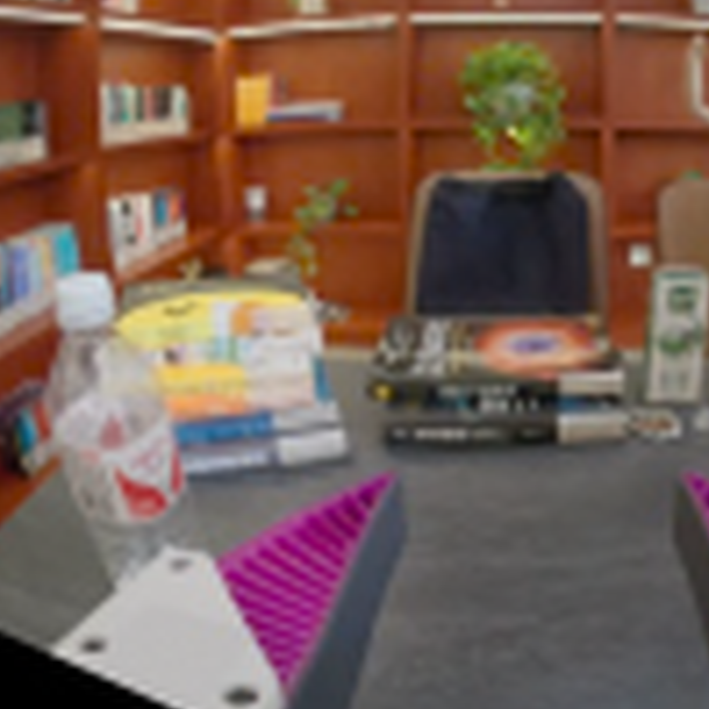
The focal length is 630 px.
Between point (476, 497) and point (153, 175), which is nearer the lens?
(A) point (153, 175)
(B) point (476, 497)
(B)
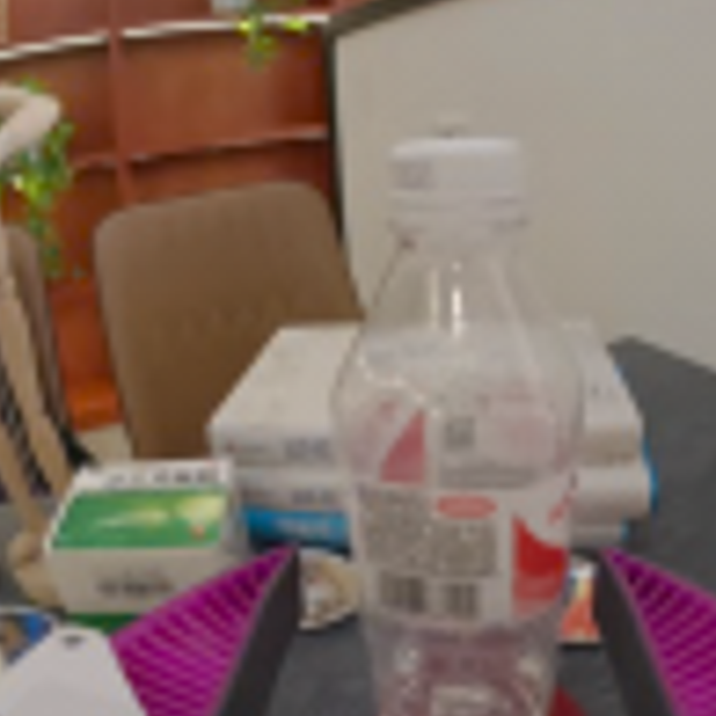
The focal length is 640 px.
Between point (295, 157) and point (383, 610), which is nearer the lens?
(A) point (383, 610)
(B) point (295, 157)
(A)
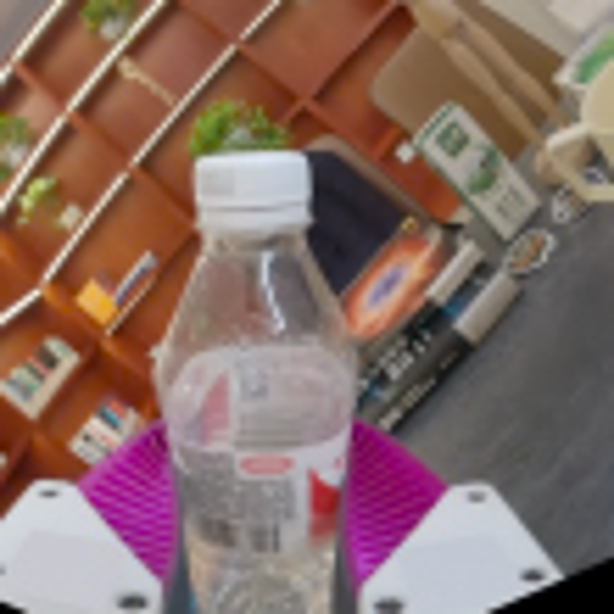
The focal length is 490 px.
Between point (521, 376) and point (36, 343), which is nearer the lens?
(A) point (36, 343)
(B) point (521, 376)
(B)
